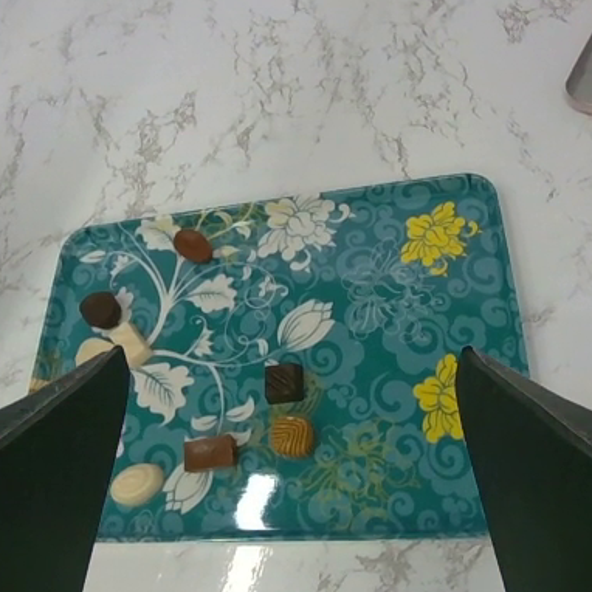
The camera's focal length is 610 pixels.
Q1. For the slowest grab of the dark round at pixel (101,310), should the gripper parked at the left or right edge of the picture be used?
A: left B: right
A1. B

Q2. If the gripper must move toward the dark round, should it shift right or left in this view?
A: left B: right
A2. A

